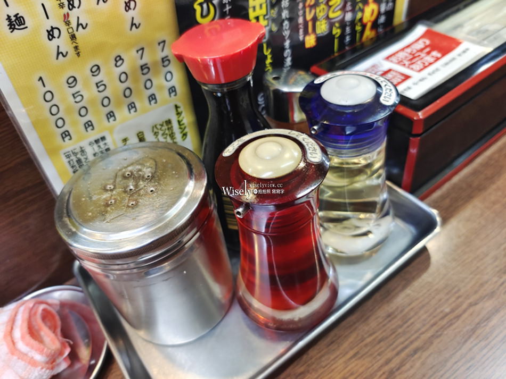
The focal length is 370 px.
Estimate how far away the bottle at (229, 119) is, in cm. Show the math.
Edges: (178, 38), (237, 249)
Physical size ≈ 13.3 cm
Size in the image = √((237 − 178)² + (249 − 38)²) = 219 px
Depth = focal length × physical size / size in the image = 370 × 13.3 / 219 = 22.5 cm
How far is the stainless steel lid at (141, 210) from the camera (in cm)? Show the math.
Edges: (56, 199), (208, 198)
Physical size ≈ 6.8 cm
Size in the image = √((208 − 56)² + (199 − 198)²) = 152 px
Depth = focal length × physical size / size in the image = 370 × 6.8 / 152 = 16.6 cm
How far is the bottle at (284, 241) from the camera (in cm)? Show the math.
Edges: (268, 129), (284, 330)
Physical size ≈ 10.7 cm
Size in the image = √((284 − 268)² + (330 − 129)²) = 202 px
Depth = focal length × physical size / size in the image = 370 × 10.7 / 202 = 19.6 cm
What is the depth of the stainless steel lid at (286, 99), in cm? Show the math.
Edges: (288, 68), (288, 123)
Physical size ≈ 3.8 cm
Size in the image = 123 − 68 = 55 px
Depth = focal length × physical size / size in the image = 370 × 3.8 / 55 = 25.6 cm
